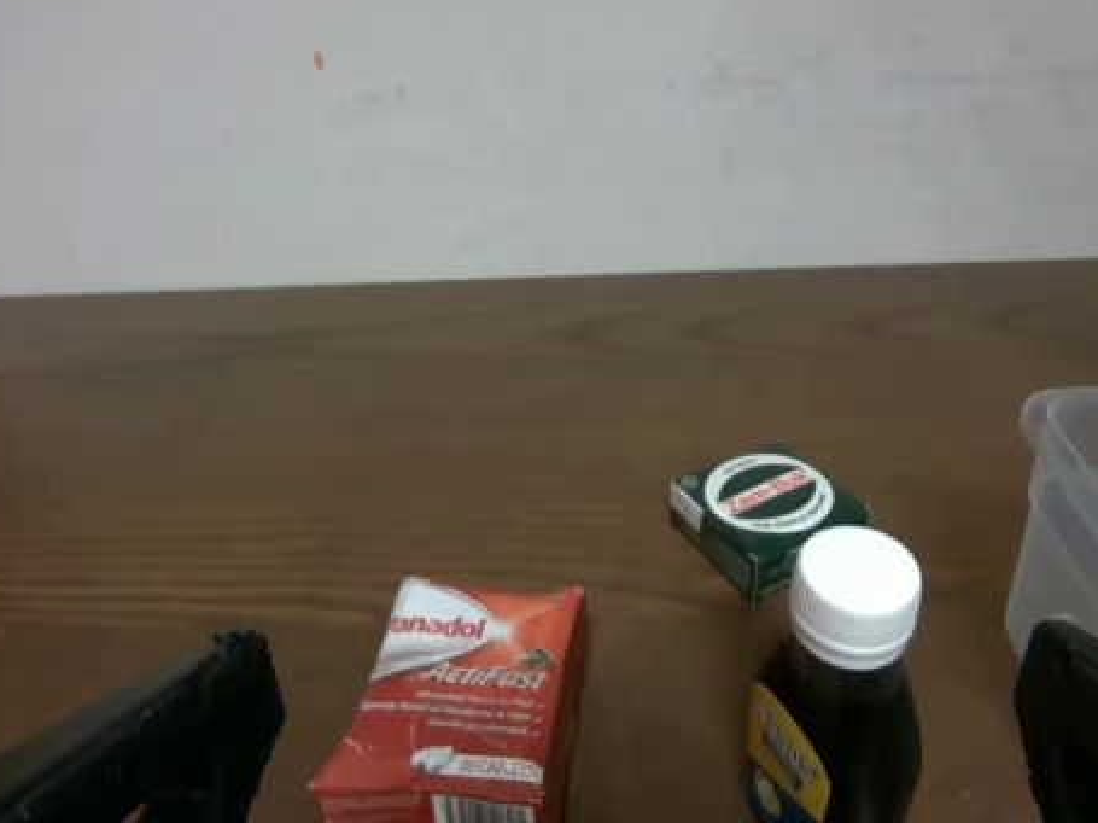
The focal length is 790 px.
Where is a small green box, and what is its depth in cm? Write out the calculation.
Location: (754, 505)
Opposite edges: (704, 551), (814, 468)
Apparent size = sqrt((814 - 704)**2 + (551 - 468)**2) = 138 px
Actual size ~ 6.2 cm
Depth = focal length * actual size / apparent size = 790 * 6.2 / 138 = 35.5 cm
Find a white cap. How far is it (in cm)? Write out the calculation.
Location: (855, 592)
Opposite edges: (841, 668), (869, 528)
Apparent size = sqrt((869 - 841)**2 + (668 - 528)**2) = 143 px
Actual size ~ 3.5 cm
Depth = focal length * actual size / apparent size = 790 * 3.5 / 143 = 19.3 cm
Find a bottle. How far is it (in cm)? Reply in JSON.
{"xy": [833, 742], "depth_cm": 19.7}
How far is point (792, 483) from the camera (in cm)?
34.9
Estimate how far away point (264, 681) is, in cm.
9.4
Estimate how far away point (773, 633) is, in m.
0.312
